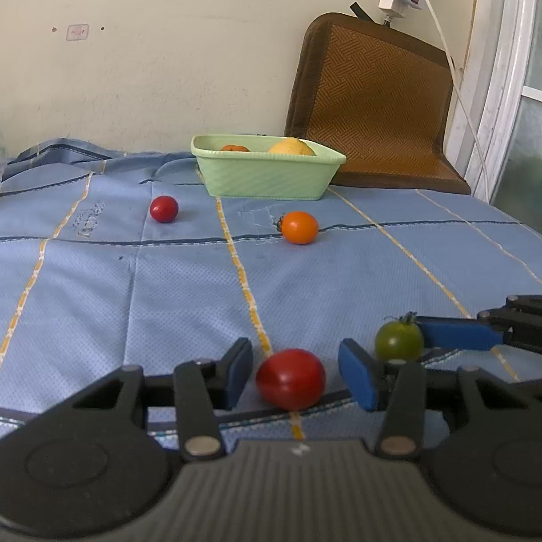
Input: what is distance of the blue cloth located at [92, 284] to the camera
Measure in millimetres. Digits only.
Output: 184
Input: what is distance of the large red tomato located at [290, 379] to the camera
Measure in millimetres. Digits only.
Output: 132
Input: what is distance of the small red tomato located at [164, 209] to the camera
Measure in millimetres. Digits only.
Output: 263
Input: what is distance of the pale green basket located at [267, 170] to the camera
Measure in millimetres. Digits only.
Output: 324
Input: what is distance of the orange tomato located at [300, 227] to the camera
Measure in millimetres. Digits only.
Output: 262
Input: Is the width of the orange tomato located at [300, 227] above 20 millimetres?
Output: Yep.
